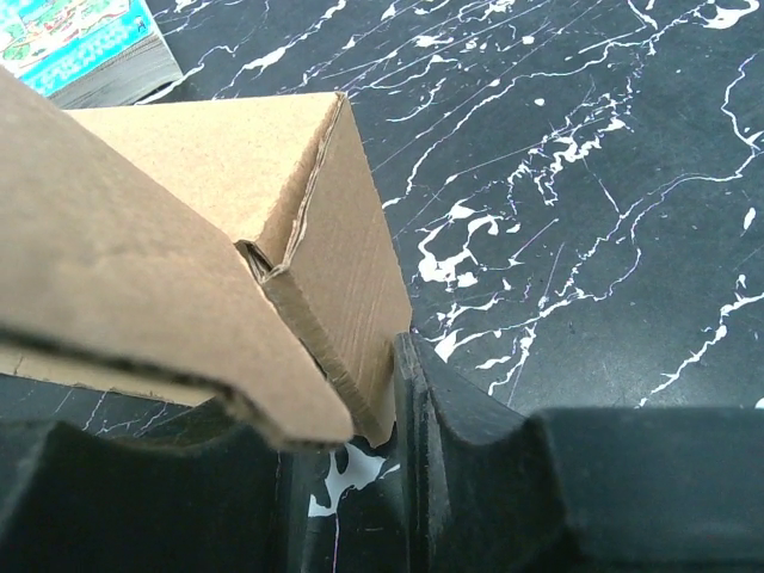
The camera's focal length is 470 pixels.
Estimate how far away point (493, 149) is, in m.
0.217
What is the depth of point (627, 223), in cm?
18.4
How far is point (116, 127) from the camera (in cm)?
11.4
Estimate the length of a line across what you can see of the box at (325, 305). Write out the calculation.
Physical size ≈ 10.9 cm
Edge pixels: (206, 102), (393, 419)
Apparent size = √((393 − 206)² + (419 − 102)²) = 368 px
